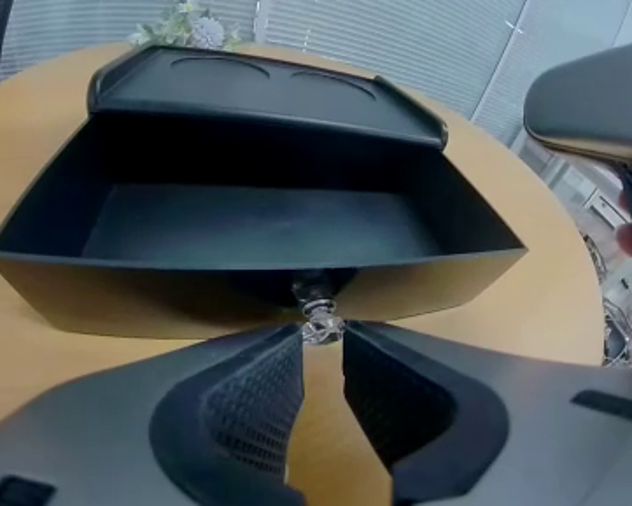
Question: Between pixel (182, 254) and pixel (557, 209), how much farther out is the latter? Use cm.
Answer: ~19.7 cm

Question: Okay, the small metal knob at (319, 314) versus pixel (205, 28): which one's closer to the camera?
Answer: the small metal knob at (319, 314)

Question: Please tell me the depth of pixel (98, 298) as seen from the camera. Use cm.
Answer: ~10.5 cm

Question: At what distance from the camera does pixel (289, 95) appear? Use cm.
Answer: ~15.8 cm

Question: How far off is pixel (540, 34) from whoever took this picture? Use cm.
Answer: ~74.5 cm

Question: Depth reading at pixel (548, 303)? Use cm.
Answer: ~19.1 cm

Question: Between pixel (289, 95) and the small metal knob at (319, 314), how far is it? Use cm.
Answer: ~14.0 cm

